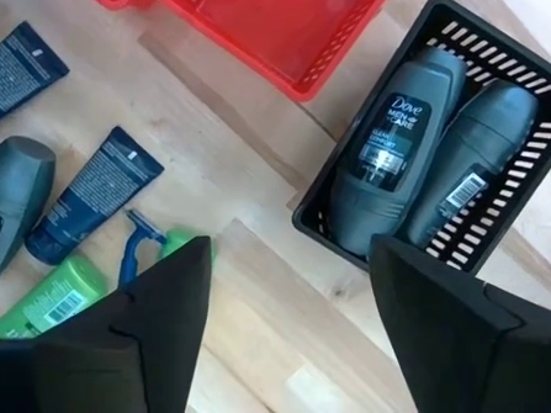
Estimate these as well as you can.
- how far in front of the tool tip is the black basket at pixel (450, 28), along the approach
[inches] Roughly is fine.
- 6 in more.
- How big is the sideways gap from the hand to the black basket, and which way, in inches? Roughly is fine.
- That's 4 in right.
